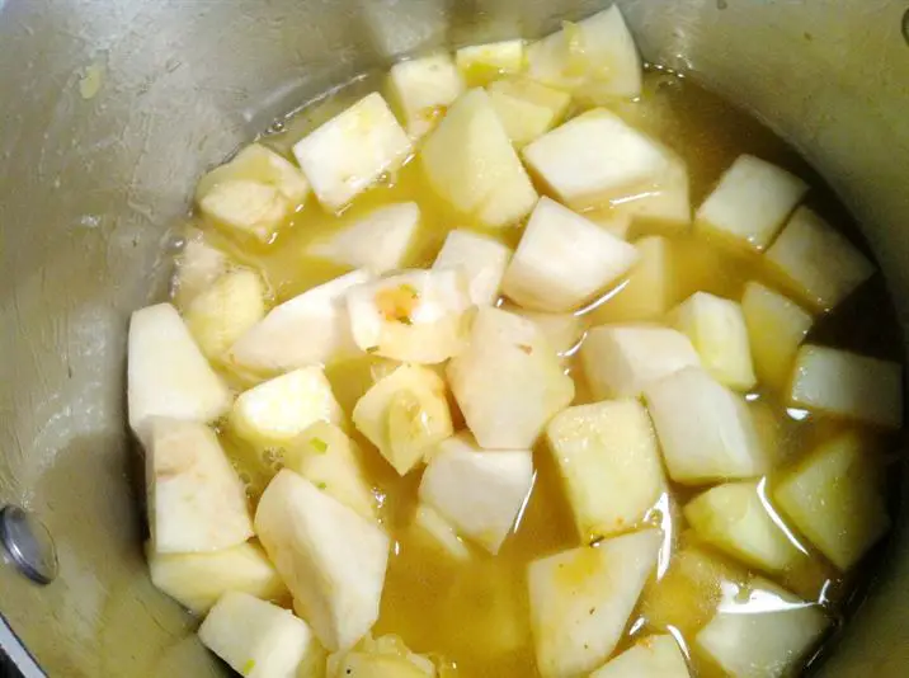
Query: The yellow-tinged fruit cube at <837, 499> is how far from the pale cream colored cube at <607, 465>? No need to be exact. Use a full sentence.
Result: Measured in 3D, the distance from the pale cream colored cube at <607, 465> to the yellow-tinged fruit cube at <837, 499> is 5 cm.
Query: open gripper how much for the peeled apple piece at <564, 260>? No need to be exact. Use a full sentence.
Result: Side to side, the width of the peeled apple piece at <564, 260> is about 3 cm.
Query: how wide would u say the yellow-tinged fruit cube at <837, 499> is
No need to be exact. Use a full sentence.
Result: The true width of the yellow-tinged fruit cube at <837, 499> is 2 cm.
Query: How far does the camera sit from the diced celeriac cube at <324, 558>? No need to be exact. Use a full sentence.
Result: The distance from the camera to the diced celeriac cube at <324, 558> is 30 cm.
Query: Can you estimate how wide the pale cream colored cube at <607, 465> actually is? No need to be exact. Use a full sentence.
Result: Width-wise, the pale cream colored cube at <607, 465> comes in at 3 cm.
